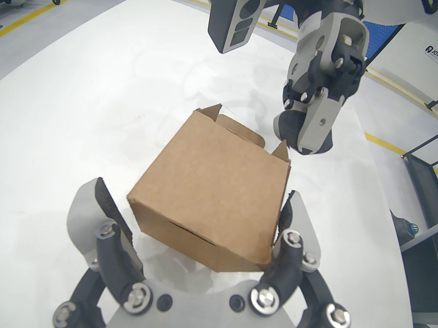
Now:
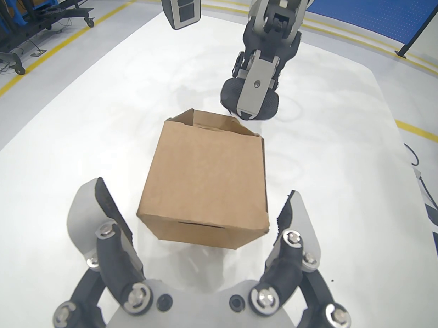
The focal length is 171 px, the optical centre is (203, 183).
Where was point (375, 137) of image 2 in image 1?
[348, 148]
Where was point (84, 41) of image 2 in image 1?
[47, 19]
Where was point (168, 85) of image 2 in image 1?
[143, 76]
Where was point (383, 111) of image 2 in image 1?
[354, 123]
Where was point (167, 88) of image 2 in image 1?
[140, 79]
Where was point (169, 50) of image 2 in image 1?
[144, 36]
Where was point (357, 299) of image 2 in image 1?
hidden
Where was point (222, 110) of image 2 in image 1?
hidden
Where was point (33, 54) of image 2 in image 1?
out of view
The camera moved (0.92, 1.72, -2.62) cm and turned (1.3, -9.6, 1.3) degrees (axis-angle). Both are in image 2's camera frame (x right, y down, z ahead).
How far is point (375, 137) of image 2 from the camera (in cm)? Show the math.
In image 1: (348, 148)
Lens distortion: too large to triangulate
Depth by eye: about 28.0 cm
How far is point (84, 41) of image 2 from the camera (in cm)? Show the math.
In image 1: (47, 19)
Lens distortion: too large to triangulate
Depth by eye: about 154.3 cm
